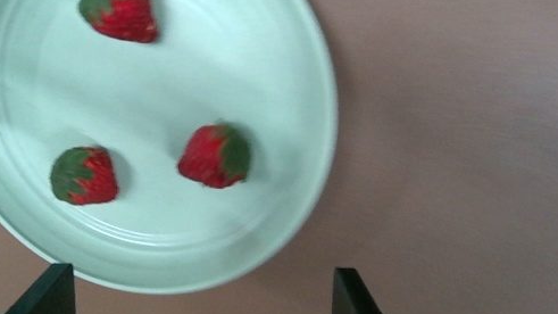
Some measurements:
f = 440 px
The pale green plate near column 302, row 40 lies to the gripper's right.
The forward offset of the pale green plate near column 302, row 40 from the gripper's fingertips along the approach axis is 1.3 inches.
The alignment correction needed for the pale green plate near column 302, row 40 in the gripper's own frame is 1.6 inches right and 3.8 inches up.
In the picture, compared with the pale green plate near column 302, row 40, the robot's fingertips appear lower.
